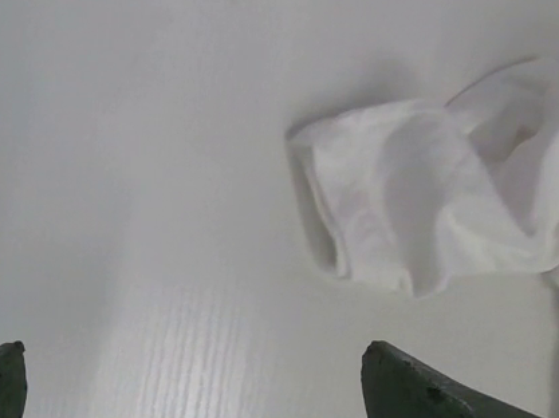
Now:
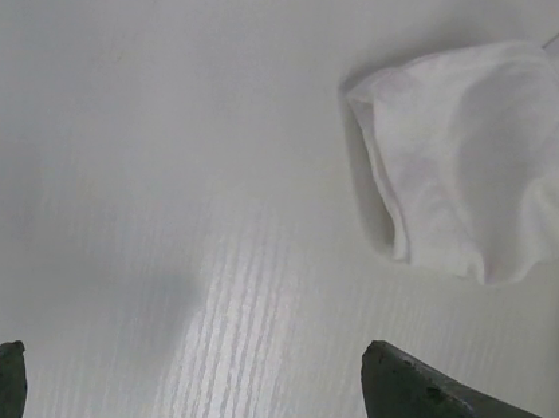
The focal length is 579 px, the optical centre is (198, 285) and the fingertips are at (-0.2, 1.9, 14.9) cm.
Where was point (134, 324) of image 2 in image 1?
[114, 331]
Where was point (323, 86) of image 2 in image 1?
[270, 133]
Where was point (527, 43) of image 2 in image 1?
[430, 100]
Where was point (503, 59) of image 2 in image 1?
[412, 112]
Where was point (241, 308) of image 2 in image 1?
[211, 318]
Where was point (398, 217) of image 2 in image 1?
[339, 240]
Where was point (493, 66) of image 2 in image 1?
[405, 118]
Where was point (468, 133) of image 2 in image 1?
[391, 170]
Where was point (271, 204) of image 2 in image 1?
[232, 229]
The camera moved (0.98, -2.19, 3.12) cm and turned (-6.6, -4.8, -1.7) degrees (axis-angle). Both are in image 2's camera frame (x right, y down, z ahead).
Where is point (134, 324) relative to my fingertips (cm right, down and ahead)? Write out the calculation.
Match in image 1: (114, 331)
Lens distortion: small
With the camera's turn undone = (114, 331) rotated by (6.6, 4.8, 1.7) degrees = (163, 262)
Parallax in y = 262 - 324 = -62 px
Pixels from centre = 262 - 285 = -23 px
Depth = (focal length · move down - pixels from centre · move ahead) / parallax = (579 · (-2.19) - (-23) · 3.12) / (-62) = (-1268.01 - (-71.76)) / (-62) = -1196.25 / (-62) = 19.3 cm
Right of the camera = (x - centre x) · depth / focal length = (134 - 198) · 19.3 / 579 = -2.1 cm
Down from the camera = (y - centre y) · depth / focal length = (324 - 285) · 19.3 / 579 = 1.3 cm
Offset = (right, down, depth) - fingertips = (-2.1, 1.3, 19.3) - (-0.2, 1.9, 14.9) = (-1.9, -0.6, 4.4) cm
Between the fingers? no
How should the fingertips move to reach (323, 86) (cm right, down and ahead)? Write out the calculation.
Match in image 1: (270, 133)
Lens distortion: small
With the camera's turn undone = (270, 133) rotated by (6.6, 4.8, 1.7) degrees = (329, 59)
Parallax in y = 59 - 86 = -27 px
Pixels from centre = 59 - 285 = -226 px
Depth = (focal length · move down - pixels from centre · move ahead) / parallax = (579 · (-2.19) - (-226) · 3.12) / (-27) = (-1268.01 - (-705.12)) / (-27) = -562.89 / (-27) = 20.8 cm
Right of the camera = (x - centre x) · depth / focal length = (323 - 198) · 20.8 / 579 = 4.5 cm
Down from the camera = (y - centre y) · depth / focal length = (86 - 285) · 20.8 / 579 = -7.1 cm
Offset = (right, down, depth) - fingertips = (4.5, -7.1, 20.8) - (-0.2, 1.9, 14.9) = (4.7, -9.0, 5.9) cm
Between the fingers? no
